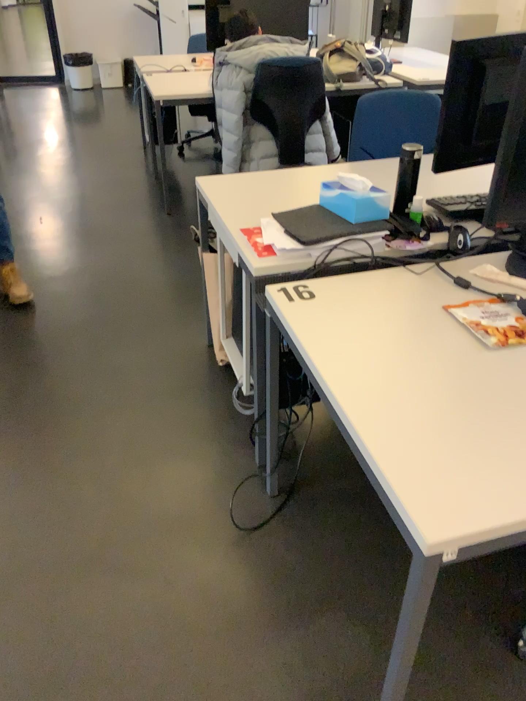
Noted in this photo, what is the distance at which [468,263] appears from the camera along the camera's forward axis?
61.5 inches

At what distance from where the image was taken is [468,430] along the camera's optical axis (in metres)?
1.01

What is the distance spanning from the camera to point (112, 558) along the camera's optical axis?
64.7 inches

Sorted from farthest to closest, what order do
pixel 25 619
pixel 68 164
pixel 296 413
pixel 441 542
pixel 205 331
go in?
pixel 68 164 → pixel 205 331 → pixel 296 413 → pixel 25 619 → pixel 441 542

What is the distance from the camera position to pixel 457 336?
1250mm

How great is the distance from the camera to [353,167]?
7.12 feet

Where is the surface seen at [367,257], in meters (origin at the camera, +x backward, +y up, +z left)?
(-1.57, 0.23, -0.28)

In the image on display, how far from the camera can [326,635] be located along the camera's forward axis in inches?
57.3

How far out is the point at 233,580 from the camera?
1.58 m

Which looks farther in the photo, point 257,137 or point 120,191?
point 120,191

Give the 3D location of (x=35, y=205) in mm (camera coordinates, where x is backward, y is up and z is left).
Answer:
(-3996, 938, 1542)

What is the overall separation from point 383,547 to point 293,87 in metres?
2.51

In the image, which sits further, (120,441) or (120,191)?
(120,191)

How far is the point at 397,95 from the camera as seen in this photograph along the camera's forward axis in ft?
7.92

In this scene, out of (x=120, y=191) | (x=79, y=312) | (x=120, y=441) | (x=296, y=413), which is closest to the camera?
(x=296, y=413)

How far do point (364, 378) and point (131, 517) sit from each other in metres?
0.98

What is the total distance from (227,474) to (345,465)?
39 cm

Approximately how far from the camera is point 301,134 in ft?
10.8

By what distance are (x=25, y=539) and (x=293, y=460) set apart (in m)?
0.85

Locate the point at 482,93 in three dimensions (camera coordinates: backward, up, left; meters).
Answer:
(-1.59, 0.68, -0.60)

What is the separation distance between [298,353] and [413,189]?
2.71 feet

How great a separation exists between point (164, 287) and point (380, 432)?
2.18 meters
